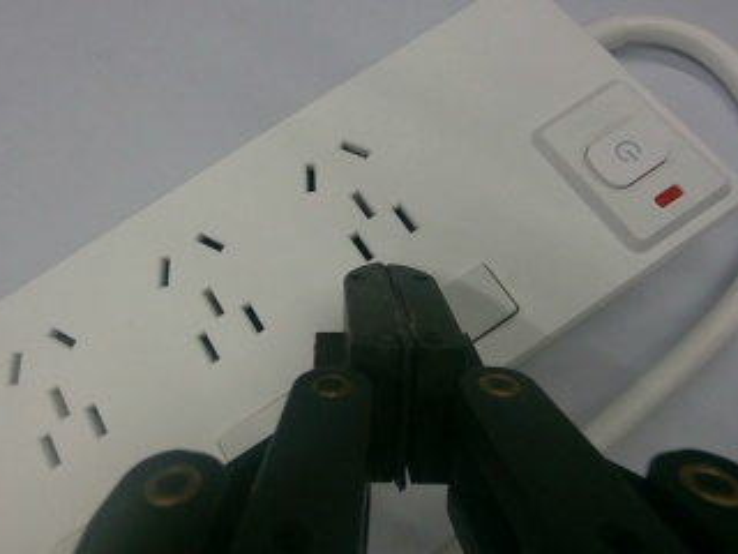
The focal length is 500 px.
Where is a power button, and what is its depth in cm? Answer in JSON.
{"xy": [630, 151], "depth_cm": 12.1}
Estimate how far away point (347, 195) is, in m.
0.13
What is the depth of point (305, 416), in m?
0.07
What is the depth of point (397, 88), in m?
0.14
